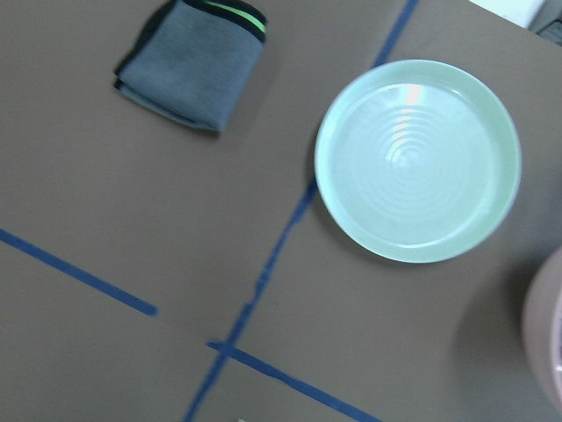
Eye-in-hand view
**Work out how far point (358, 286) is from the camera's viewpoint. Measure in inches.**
14.8 in.

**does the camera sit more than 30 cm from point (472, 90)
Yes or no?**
Yes.

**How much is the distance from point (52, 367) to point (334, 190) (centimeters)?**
30.2 cm.

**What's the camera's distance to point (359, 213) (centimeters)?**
37.5 cm.

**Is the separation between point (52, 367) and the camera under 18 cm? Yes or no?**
No.

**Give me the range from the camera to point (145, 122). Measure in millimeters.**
380 mm.

